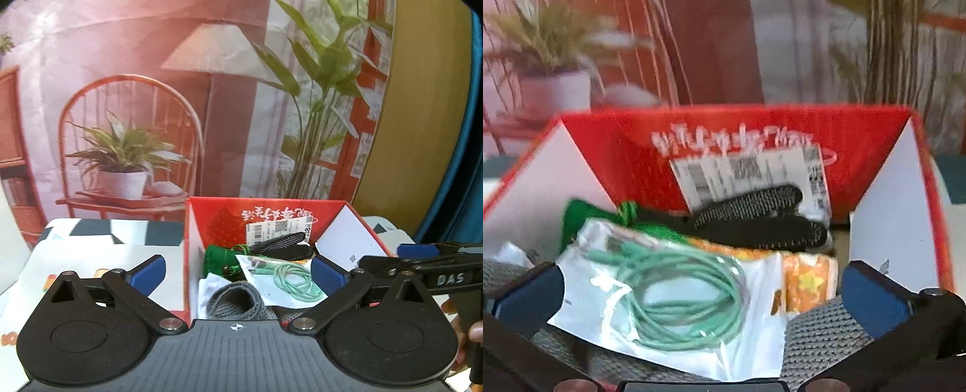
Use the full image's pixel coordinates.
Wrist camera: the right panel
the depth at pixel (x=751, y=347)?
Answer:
0.227 meters
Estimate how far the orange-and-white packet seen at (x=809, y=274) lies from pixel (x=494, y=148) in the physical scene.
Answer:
0.727 meters
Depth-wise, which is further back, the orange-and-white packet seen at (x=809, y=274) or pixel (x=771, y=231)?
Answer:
pixel (x=771, y=231)
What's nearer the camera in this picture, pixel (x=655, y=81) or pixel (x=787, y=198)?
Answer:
pixel (x=787, y=198)
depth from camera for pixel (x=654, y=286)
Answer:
0.265 meters
